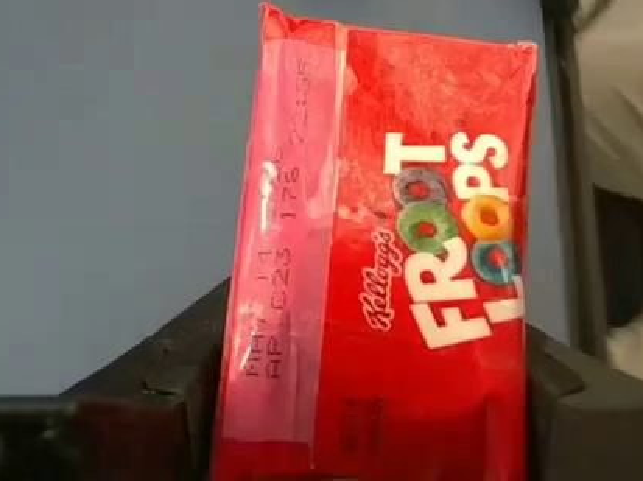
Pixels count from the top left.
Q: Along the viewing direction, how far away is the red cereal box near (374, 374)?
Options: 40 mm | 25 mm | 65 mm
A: 65 mm
